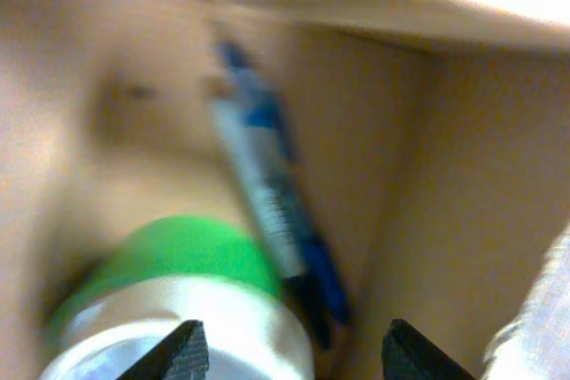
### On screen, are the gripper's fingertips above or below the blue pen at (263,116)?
below

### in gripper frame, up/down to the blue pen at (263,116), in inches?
1.5 inches up

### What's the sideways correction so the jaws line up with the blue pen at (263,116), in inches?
0.6 inches to the left

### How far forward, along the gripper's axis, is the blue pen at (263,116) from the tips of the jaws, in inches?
3.4 inches

